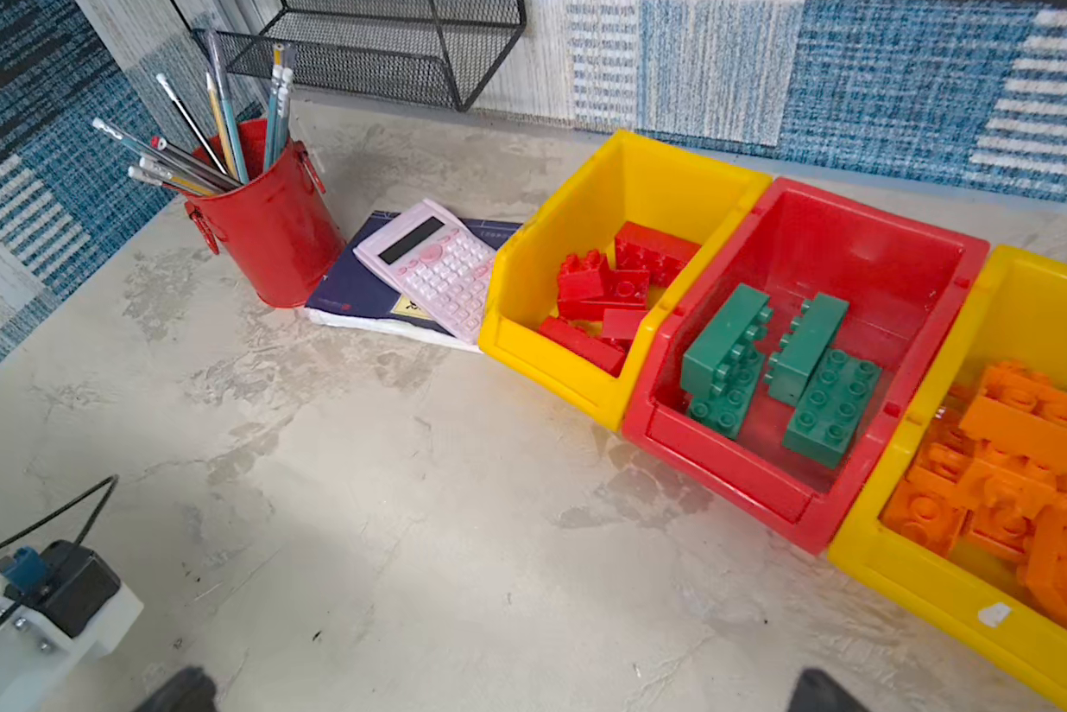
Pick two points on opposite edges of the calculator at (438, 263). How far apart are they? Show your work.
Actual size ≈ 7.6 cm
Edge pixels: (412, 298), (466, 228)
Size in the image = √((466 − 412)² + (298 − 228)²) = 88 px
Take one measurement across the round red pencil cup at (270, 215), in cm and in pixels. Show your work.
Actual size ≈ 9.7 cm
Edge pixels: (235, 262), (310, 163)
Size in the image = √((310 − 235)² + (262 − 163)²) = 124 px
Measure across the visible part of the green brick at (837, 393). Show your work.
Actual size ≈ 6.6 cm
Edge pixels: (809, 457), (853, 358)
Size in the image = √((853 − 809)² + (457 − 358)²) = 108 px
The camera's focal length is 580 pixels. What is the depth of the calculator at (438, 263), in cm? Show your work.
Depth = focal length × actual size / size in the image = 580 × 7.6 / 88 = 50.1 cm
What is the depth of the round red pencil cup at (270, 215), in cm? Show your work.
Depth = focal length × actual size / size in the image = 580 × 9.7 / 124 = 45.4 cm
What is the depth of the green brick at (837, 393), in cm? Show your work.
Depth = focal length × actual size / size in the image = 580 × 6.6 / 108 = 35.4 cm
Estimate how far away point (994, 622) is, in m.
0.25
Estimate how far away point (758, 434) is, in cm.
36.2
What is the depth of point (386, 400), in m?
0.44
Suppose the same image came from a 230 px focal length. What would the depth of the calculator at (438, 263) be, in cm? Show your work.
Depth = focal length × actual size / size in the image = 230 × 7.6 / 88 = 19.9 cm
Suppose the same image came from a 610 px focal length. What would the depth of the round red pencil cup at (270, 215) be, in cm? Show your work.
Depth = focal length × actual size / size in the image = 610 × 9.7 / 124 = 47.7 cm
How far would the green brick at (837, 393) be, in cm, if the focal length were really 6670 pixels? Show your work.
Depth = focal length × actual size / size in the image = 6670 × 6.6 / 108 = 407.6 cm
